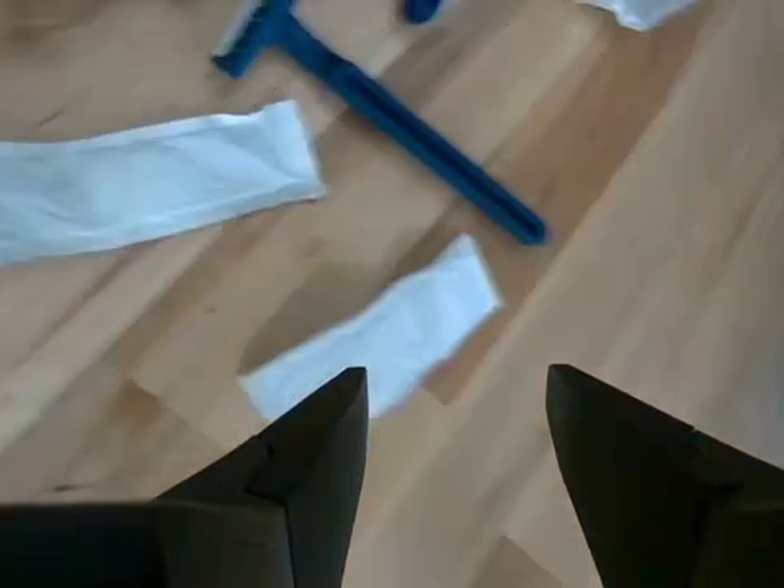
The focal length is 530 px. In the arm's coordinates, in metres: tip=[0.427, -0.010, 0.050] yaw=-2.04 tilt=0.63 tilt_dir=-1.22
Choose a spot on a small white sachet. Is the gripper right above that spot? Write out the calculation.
Small white sachet: pixel (407, 334)
Spot straight below the gripper: (374, 369)
Error right in the image ≈ 0.010 m
Error up in the image ≈ 0.011 m
Image right, in the arm's axes = (cos(yaw), sin(yaw)) = (cos(-2.04), sin(-2.04)) = (-0.452, -0.892)
Image up, in the arm's axes = (-sin(yaw), cos(yaw)) = (0.892, -0.452)
Move = error right * image right + error up * image up = 0.010 * (-0.452, -0.892) + 0.011 * (0.892, -0.452) = (0.005, -0.014) m
New position = tip + move = (0.427, -0.010) + (0.005, -0.014) = (0.432, -0.024) m
Distance to move = sqrt(0.005^2 + (-0.014)^2) = 0.015 m
Lined up (within 0.02 m)? 0.015 < 0.02, so yes
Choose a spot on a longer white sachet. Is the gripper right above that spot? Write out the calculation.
Longer white sachet: pixel (33, 201)
Spot straight below the gripper: (374, 369)
Error right in the image ≈ -0.086 m
Error up in the image ≈ 0.041 m
Image right, in the arm's axes = (cos(yaw), sin(yaw)) = (cos(-2.04), sin(-2.04)) = (-0.452, -0.892)
Image up, in the arm's axes = (-sin(yaw), cos(yaw)) = (0.892, -0.452)
Move = error right * image right + error up * image up = -0.086 * (-0.452, -0.892) + 0.041 * (0.892, -0.452) = (0.075, 0.058) m
New position = tip + move = (0.427, -0.010) + (0.075, 0.058) = (0.502, 0.048) m
Distance to move = sqrt(0.075^2 + 0.058^2) = 0.095 m
Lined up (within 0.02 m)? 0.095 >= 0.02, so no
